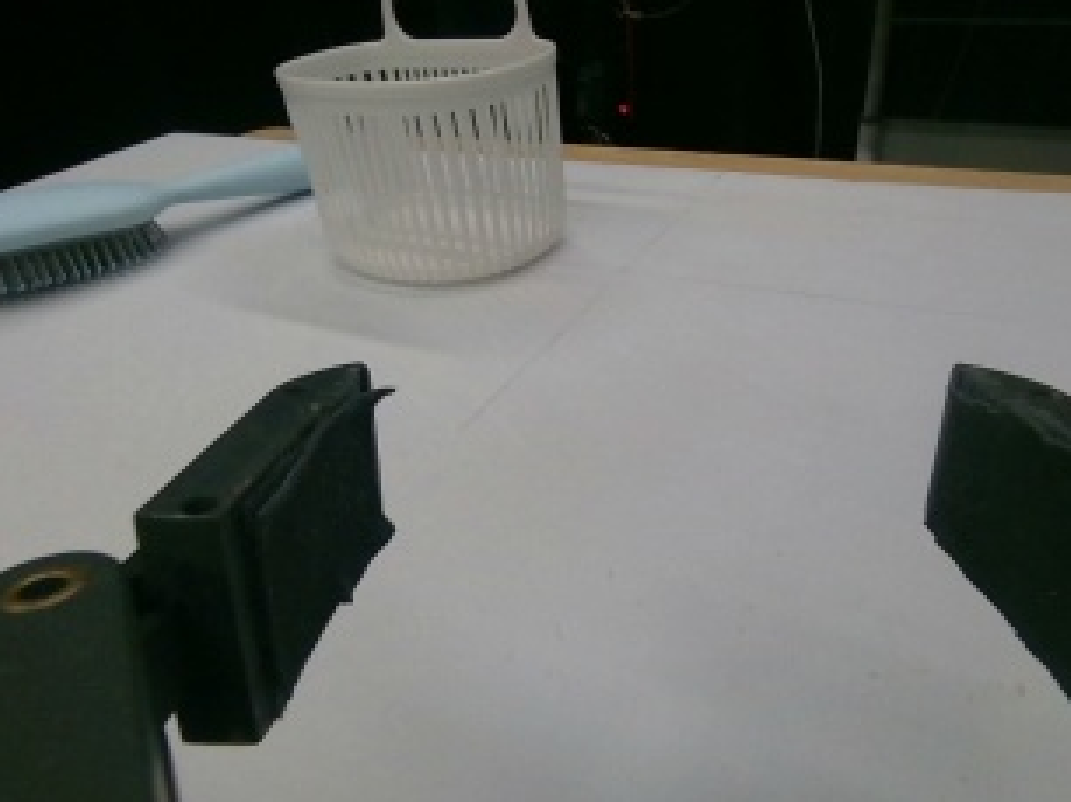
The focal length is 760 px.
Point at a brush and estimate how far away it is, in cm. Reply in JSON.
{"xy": [19, 239], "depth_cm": 36.3}
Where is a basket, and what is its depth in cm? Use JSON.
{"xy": [421, 113], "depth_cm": 30.9}
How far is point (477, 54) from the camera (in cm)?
38.1
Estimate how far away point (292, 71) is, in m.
0.370
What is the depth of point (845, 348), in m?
0.286
